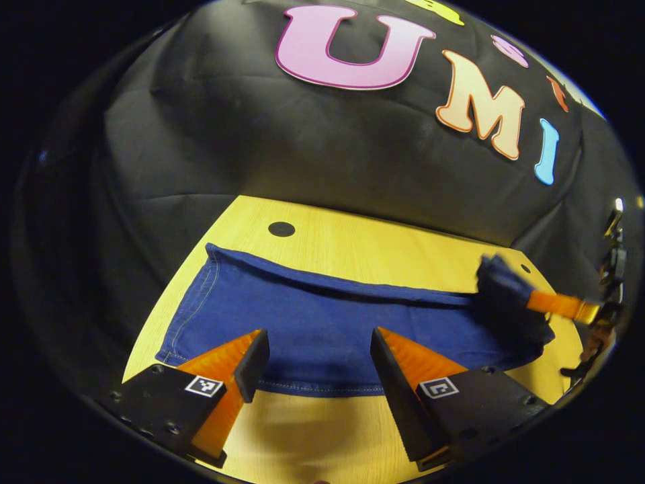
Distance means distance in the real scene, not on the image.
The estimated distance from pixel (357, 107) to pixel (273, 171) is 0.249 metres.
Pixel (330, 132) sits 0.397 metres from the camera.
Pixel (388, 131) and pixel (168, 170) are 0.529 metres apart.
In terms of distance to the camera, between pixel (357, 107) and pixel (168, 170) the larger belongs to pixel (168, 170).
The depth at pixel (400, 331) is 0.266 metres.
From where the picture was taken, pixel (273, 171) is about 0.467 metres away.
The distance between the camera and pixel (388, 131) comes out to 0.387 metres.
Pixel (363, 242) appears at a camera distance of 0.463 metres.
